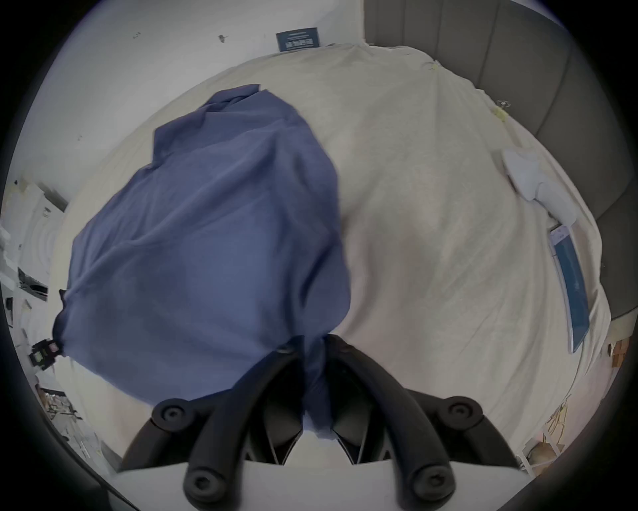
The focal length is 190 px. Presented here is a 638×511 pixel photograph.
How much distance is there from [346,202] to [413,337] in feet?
0.34

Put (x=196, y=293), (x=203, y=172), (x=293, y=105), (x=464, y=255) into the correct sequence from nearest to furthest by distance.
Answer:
(x=464, y=255)
(x=196, y=293)
(x=203, y=172)
(x=293, y=105)

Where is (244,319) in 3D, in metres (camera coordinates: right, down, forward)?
(-0.051, 0.043, 0.119)

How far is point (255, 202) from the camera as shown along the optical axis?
146mm

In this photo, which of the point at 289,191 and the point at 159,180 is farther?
the point at 159,180

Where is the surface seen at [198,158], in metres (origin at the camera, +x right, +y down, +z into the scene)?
(-0.139, -0.112, 0.171)

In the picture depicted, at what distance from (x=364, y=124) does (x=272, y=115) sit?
10.7 cm

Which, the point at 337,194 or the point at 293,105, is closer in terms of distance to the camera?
the point at 337,194

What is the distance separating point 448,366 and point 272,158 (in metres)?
0.21

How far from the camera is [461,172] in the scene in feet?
0.42

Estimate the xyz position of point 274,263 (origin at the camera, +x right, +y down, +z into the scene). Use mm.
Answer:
(-30, 5, 124)

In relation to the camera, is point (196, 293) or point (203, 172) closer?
point (196, 293)

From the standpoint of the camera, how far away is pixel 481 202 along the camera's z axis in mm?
120

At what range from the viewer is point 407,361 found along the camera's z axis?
0.314 ft

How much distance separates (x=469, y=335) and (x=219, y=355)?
180 mm

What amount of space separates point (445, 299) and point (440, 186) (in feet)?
0.30

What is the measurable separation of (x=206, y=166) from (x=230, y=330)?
0.541 feet

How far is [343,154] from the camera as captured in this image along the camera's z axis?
0.15 m

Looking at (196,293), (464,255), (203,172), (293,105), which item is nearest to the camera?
(464,255)

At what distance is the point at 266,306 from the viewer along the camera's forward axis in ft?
0.39

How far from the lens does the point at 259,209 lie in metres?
0.14

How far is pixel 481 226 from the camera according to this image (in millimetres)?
114

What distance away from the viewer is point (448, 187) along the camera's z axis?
12.7 centimetres
